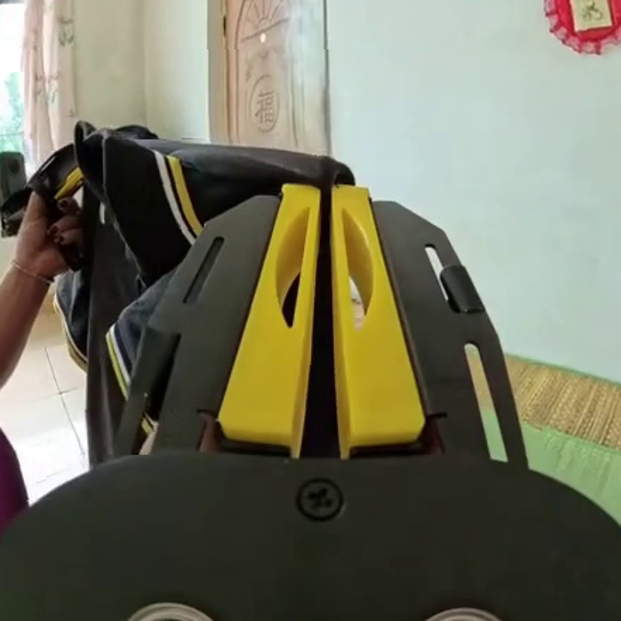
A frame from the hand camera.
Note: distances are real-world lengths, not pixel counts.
Prompt: Distance between the point at (516, 224) and the point at (61, 475) please
Response: approximately 200.2 cm

Prompt: Of the point at (182, 385) and the point at (565, 314), which has the smaller depth?
Response: the point at (182, 385)

Prompt: For the point at (155, 382) and the point at (61, 475), whose distance to the camera is larger?
Response: the point at (61, 475)

Prompt: closest to cam between the point at (399, 440) and the point at (469, 9)?
Response: the point at (399, 440)

Prompt: Let me check the distance from the point at (182, 385) to the point at (469, 9).
Response: approximately 123.9 cm

